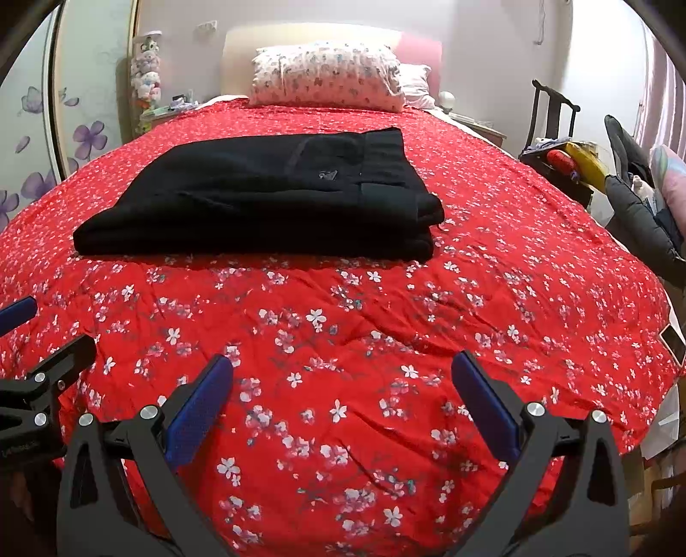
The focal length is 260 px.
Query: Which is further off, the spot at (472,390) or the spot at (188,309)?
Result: The spot at (188,309).
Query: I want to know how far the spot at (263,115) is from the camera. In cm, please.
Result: Approximately 80.2 cm.
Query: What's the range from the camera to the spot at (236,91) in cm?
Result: Approximately 136.6 cm.
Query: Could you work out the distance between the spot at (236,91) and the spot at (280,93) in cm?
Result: Approximately 77.6 cm.
